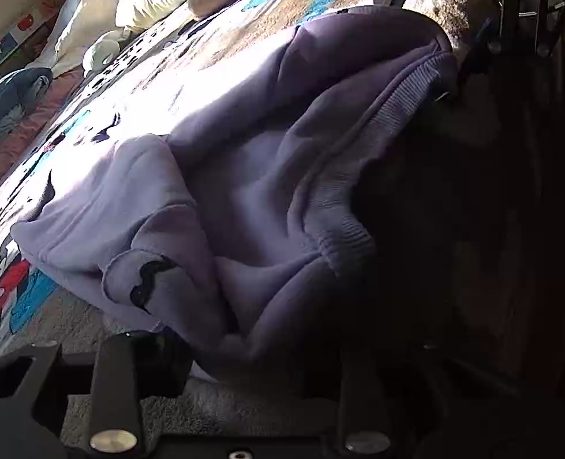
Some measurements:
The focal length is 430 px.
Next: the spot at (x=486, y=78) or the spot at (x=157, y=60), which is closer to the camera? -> The spot at (x=486, y=78).
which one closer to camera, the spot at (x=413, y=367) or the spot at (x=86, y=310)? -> The spot at (x=413, y=367).
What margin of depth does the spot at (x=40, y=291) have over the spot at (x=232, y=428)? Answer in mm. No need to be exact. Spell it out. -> One hundred seventy-one millimetres.
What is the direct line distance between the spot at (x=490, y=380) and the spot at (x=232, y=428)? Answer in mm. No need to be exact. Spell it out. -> Ninety-seven millimetres.
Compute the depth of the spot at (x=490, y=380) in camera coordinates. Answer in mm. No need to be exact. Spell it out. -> Seventy-six millimetres.
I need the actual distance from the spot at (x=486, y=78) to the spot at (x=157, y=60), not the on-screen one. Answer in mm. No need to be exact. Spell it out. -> Six hundred seventeen millimetres.
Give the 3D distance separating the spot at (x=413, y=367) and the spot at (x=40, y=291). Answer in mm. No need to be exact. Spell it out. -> Three hundred twenty-three millimetres.
